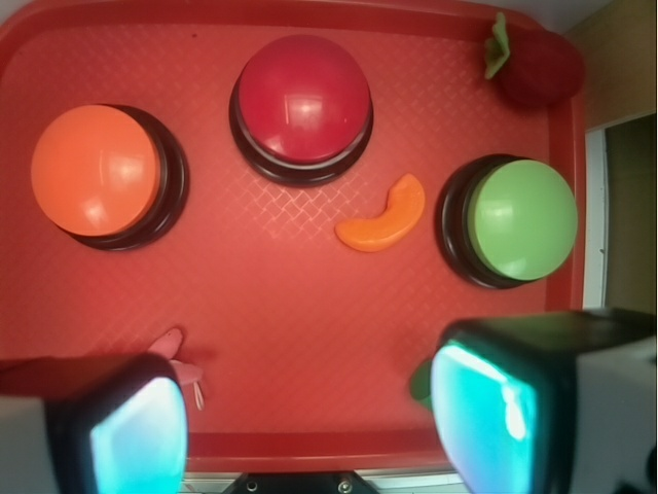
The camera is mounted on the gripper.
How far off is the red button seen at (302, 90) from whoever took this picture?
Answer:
The distance from the camera to the red button seen at (302, 90) is 17.4 centimeters.
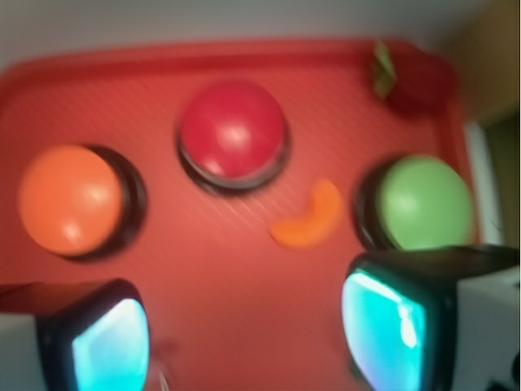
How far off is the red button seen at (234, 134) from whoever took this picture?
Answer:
The distance from the camera to the red button seen at (234, 134) is 17.4 centimeters.
